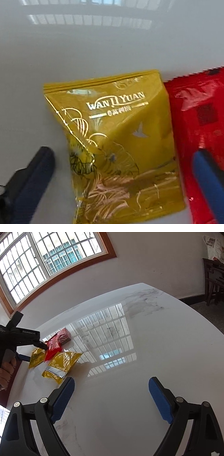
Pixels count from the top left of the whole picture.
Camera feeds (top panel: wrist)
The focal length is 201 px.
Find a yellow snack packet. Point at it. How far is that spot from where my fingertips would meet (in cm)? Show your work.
Where the fingertips would meet: pixel (122, 147), depth ≈ 13.1 cm
Yellow snack packet: pixel (119, 151), depth ≈ 10.4 cm
Ahead = object depth − fingertip depth = 10.4 − 13.1 = -2.7 cm
Right of the fingertips ≈ -0.2 cm
Down from the fingertips ≈ -0.4 cm
Straight-line distance = √(ahead² + right² + down²) = √((-2.7)² + (-0.2)² + (-0.4)²) = 2.7 cm
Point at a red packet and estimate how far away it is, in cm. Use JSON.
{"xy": [213, 135], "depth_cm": 11.5}
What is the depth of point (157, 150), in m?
0.111
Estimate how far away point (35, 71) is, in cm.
12.9
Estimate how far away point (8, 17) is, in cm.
13.7
